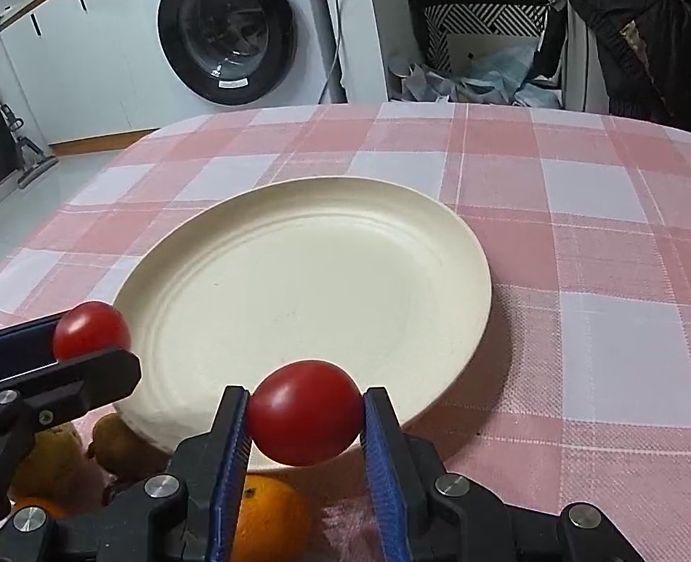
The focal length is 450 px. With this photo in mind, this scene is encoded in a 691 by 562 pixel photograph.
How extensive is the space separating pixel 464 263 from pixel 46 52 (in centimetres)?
214.5

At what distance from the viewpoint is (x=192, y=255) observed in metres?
0.267

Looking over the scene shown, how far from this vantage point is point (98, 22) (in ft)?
4.291

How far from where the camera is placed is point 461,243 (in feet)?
0.715

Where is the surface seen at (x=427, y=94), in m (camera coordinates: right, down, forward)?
(0.242, -0.533, 1.187)

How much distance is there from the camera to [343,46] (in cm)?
110.1

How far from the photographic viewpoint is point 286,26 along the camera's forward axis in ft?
3.404

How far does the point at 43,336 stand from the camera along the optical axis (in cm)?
14.2

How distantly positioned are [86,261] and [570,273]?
0.337m

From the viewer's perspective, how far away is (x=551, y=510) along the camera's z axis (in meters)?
0.136

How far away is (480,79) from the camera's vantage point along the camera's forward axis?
4.396 ft

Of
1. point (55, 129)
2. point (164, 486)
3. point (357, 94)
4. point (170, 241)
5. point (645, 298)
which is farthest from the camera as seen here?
point (55, 129)

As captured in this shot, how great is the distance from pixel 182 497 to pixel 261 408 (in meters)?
0.035

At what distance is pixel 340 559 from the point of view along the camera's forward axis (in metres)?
0.136

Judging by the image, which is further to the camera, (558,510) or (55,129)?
(55,129)

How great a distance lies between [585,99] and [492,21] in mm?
755

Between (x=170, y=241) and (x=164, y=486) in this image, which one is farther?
(x=170, y=241)

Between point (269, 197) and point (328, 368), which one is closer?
point (328, 368)

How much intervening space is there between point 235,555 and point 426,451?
74 mm

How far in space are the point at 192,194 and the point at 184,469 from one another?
313 mm

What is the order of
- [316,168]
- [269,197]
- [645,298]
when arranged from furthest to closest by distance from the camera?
[316,168]
[269,197]
[645,298]

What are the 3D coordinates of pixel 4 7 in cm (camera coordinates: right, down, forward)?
(-165.6, -141.2, 142.2)

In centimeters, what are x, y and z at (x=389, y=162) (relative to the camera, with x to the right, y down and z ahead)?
(3.5, -9.2, 33.8)
